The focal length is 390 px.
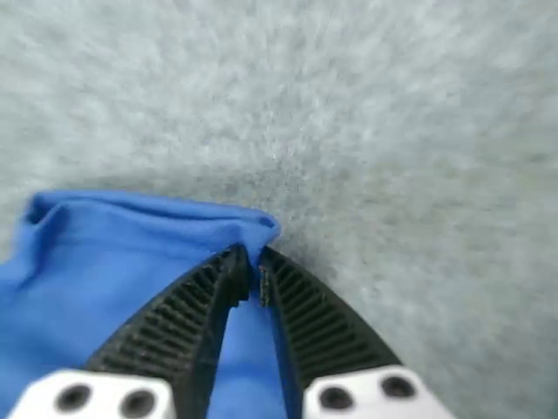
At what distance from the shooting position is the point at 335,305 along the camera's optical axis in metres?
0.103

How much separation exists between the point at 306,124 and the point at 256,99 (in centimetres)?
2.1

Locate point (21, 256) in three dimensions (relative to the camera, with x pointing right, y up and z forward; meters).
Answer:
(-0.095, -0.019, 0.150)

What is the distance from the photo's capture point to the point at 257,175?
15.5 cm

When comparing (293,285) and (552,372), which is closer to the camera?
(293,285)

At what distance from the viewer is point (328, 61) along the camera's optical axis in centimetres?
14.9

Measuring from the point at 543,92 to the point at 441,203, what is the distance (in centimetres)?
5.5

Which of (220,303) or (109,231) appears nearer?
(220,303)

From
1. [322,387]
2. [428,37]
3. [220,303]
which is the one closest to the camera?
[322,387]

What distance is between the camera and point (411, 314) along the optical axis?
161 mm

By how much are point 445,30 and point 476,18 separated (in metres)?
0.012

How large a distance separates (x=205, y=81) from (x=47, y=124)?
6.3 centimetres

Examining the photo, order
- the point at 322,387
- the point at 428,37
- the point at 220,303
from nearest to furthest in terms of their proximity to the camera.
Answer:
1. the point at 322,387
2. the point at 220,303
3. the point at 428,37

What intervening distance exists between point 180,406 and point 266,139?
0.330ft

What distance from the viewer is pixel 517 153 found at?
153 millimetres

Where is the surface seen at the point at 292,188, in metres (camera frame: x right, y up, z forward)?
(0.007, 0.006, 0.155)

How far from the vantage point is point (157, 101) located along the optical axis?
0.497 feet

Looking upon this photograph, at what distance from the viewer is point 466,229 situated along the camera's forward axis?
0.514 feet

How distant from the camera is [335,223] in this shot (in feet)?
0.515

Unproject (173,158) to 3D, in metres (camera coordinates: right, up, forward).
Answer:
(-0.040, 0.018, 0.154)

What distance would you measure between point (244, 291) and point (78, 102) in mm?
96

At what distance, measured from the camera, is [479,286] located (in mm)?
160

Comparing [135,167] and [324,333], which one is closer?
[324,333]
